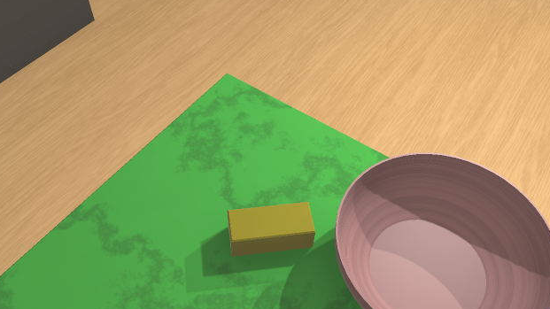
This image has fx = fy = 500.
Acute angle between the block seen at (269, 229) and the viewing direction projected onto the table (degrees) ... 79
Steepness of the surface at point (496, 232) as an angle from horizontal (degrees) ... 43
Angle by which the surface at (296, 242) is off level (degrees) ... 90
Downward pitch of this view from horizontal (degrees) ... 51
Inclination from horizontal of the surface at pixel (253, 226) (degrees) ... 0
